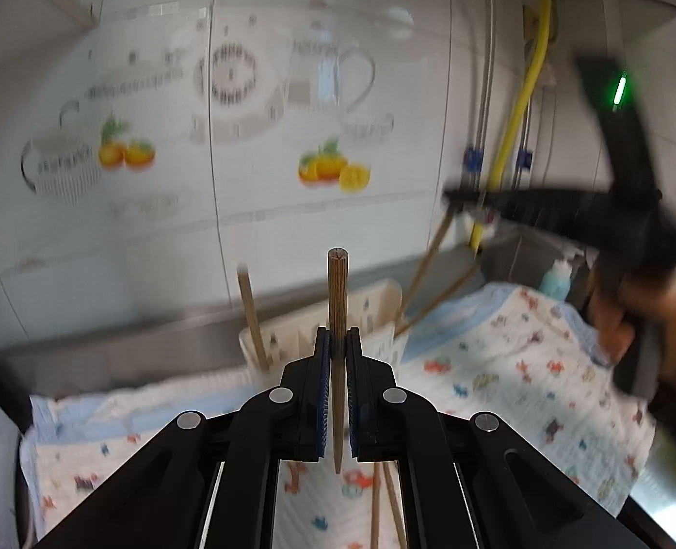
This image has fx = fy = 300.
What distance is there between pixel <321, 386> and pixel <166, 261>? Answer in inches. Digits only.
11.8
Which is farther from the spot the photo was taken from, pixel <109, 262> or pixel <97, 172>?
pixel <109, 262>
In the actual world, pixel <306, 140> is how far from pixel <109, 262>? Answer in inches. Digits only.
10.7
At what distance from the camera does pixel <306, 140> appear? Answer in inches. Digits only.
12.5
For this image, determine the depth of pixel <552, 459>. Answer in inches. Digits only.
10.5
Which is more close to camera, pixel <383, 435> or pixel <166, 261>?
pixel <383, 435>
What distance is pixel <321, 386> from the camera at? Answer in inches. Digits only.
3.5
